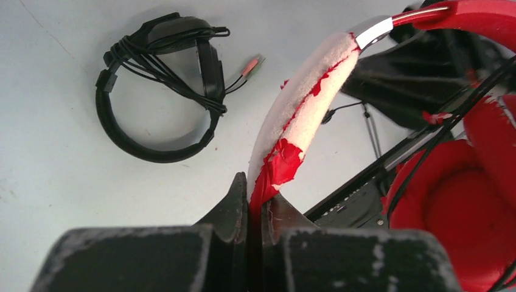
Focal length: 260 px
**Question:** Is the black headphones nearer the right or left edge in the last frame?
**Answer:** Left.

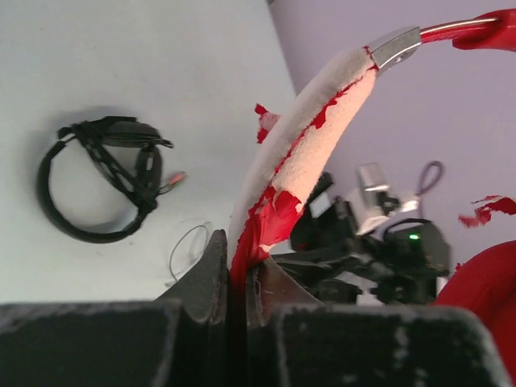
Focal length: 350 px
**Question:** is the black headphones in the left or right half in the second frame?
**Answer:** Left.

